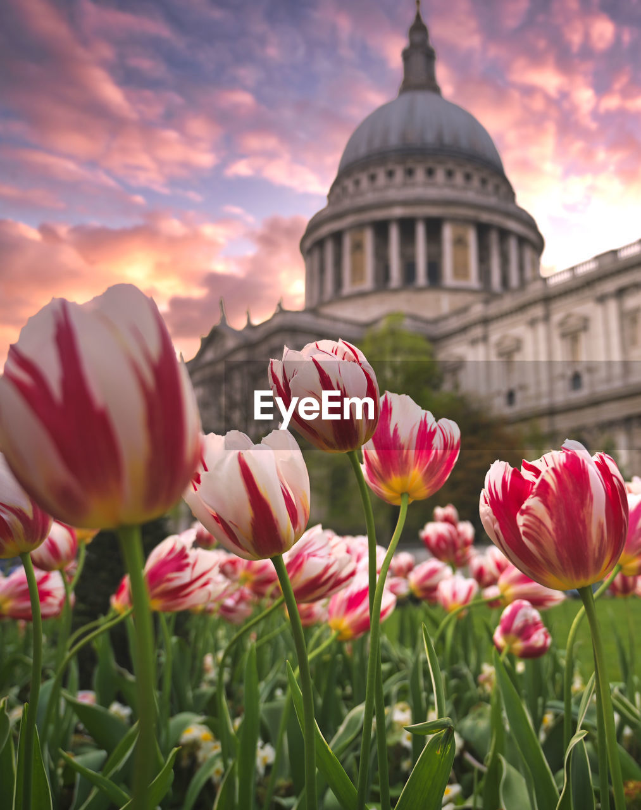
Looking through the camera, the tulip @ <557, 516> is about 0.452 m away.
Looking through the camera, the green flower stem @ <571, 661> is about 0.586 m away.
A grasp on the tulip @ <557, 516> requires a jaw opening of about 0.065 m.
